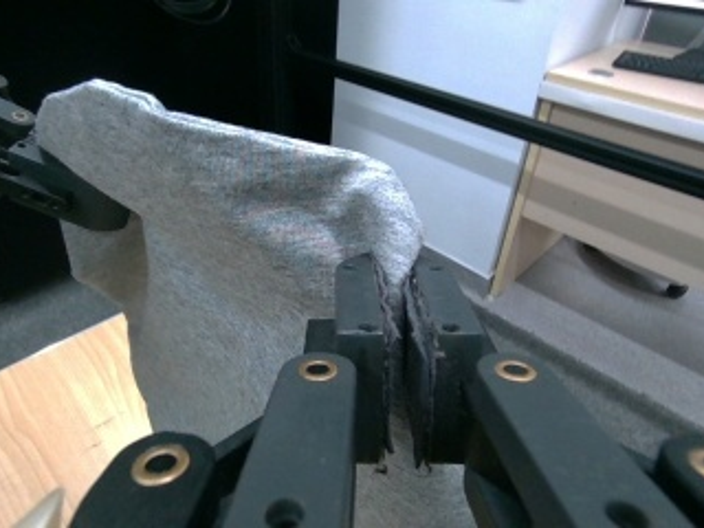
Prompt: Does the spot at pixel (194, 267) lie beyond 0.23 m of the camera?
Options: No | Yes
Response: No

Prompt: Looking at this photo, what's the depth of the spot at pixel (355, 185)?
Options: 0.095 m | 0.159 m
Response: 0.095 m

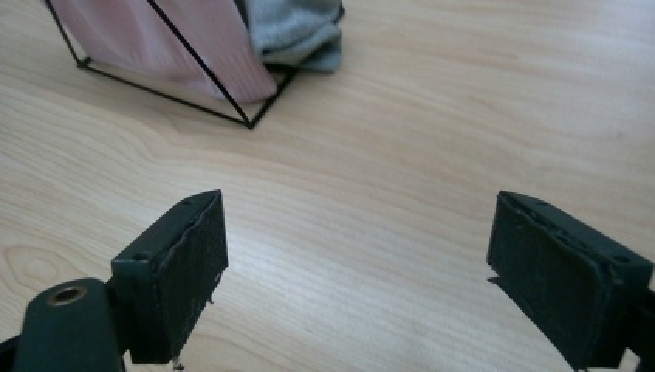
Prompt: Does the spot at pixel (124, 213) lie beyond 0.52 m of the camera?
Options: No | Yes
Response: No

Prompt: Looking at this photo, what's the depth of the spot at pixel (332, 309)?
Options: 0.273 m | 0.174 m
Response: 0.174 m

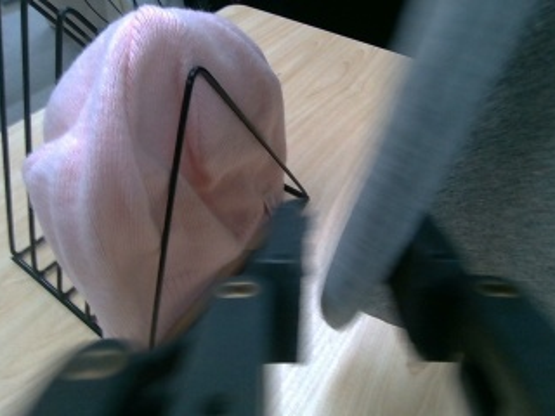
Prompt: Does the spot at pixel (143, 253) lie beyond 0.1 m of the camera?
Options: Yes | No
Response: Yes

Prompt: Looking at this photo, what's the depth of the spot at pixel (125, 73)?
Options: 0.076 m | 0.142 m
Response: 0.142 m

